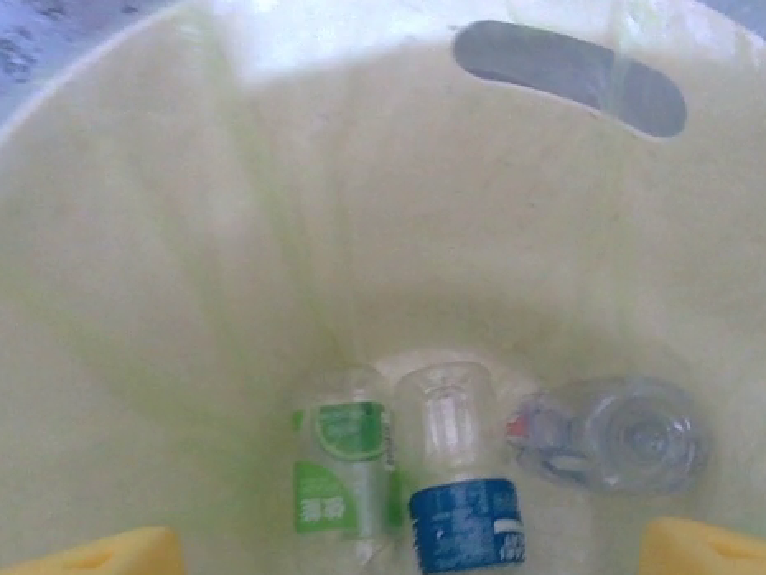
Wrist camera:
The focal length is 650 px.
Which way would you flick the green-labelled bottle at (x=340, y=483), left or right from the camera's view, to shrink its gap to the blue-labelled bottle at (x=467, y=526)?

right

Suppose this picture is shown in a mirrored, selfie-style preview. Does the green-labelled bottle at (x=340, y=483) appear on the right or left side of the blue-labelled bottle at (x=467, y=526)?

right

